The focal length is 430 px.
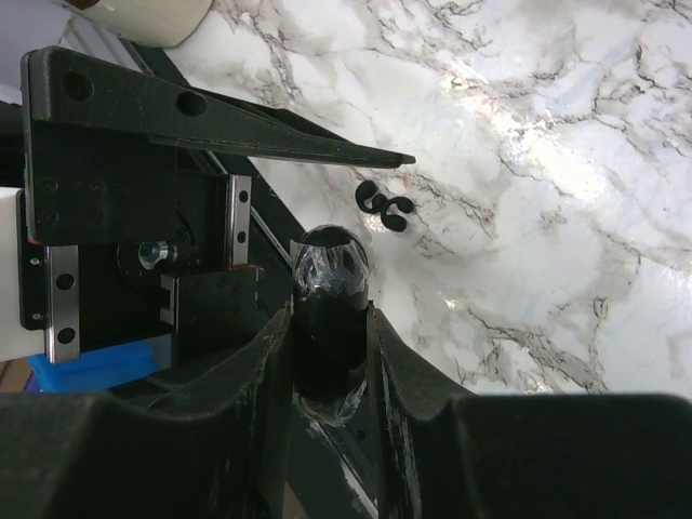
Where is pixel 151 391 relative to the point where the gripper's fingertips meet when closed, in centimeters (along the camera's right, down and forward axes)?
(-6.5, 2.7, 0.3)

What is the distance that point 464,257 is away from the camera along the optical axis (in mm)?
299

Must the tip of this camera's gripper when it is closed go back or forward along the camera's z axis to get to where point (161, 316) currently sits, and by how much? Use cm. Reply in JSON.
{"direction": "forward", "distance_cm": 3.8}

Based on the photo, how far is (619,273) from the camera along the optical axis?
253 millimetres

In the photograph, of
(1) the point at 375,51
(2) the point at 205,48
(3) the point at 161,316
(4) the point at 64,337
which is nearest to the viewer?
(4) the point at 64,337

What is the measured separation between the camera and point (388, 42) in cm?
33.1

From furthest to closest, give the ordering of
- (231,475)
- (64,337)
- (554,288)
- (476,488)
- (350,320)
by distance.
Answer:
(554,288) → (64,337) → (350,320) → (231,475) → (476,488)

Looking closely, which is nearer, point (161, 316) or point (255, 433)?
point (255, 433)

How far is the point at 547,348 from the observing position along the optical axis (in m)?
0.272

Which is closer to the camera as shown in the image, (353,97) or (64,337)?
(64,337)

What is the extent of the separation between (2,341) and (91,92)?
8.8 centimetres

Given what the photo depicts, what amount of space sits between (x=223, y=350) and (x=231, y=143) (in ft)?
0.331

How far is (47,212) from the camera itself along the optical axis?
135 millimetres

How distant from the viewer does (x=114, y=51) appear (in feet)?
1.675

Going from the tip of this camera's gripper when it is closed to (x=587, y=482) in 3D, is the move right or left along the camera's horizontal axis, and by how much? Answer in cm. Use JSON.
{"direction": "right", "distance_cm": 2.3}

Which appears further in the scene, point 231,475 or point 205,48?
point 205,48

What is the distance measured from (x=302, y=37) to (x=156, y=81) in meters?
0.274

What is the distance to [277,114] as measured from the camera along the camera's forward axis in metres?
0.191

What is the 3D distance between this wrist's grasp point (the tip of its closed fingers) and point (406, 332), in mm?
180

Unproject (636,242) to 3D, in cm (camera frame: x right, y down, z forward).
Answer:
(17.1, -1.1, 24.9)

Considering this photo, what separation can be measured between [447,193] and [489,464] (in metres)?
0.289

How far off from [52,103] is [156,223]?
55 millimetres

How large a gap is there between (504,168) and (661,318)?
0.130 metres

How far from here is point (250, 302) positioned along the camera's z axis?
0.691ft

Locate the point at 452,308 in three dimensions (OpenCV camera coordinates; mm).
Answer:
(74, 33, 302)

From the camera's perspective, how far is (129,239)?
15.8 centimetres

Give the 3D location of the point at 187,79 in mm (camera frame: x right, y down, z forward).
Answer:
(-170, -192, 443)
